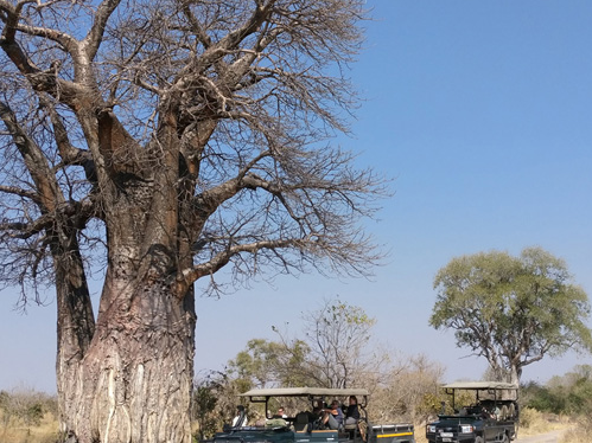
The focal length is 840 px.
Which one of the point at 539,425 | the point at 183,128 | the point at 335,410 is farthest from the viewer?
the point at 539,425

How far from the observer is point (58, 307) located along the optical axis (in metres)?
20.7

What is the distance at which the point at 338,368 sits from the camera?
101ft

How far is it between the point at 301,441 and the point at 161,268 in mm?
5880

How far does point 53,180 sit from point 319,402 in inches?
332

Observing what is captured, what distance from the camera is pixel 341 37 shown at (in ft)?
67.5

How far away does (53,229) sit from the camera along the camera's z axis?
20.2 m

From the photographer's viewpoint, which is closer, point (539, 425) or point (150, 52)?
point (150, 52)

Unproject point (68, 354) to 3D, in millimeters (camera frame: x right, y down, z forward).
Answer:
(-5276, 3091, 20208)

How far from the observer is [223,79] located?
62.7ft

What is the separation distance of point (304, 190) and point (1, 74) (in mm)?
7283

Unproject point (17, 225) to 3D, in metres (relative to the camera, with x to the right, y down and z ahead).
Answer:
(-6.60, 0.08, 20.61)

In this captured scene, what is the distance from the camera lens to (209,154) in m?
20.7

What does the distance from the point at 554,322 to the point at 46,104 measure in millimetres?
33972

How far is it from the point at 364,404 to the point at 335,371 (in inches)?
500

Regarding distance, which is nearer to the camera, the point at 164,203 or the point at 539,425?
the point at 164,203

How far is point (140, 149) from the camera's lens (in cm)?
1905

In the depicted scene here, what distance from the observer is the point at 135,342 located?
62.1 feet

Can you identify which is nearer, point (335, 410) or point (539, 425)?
point (335, 410)

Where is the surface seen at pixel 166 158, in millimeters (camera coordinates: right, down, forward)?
(-2970, -1472, 19697)

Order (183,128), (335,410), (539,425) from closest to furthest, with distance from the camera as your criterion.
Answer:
(335,410), (183,128), (539,425)

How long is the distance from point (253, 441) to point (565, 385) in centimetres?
5733

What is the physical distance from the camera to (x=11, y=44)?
20.1 meters
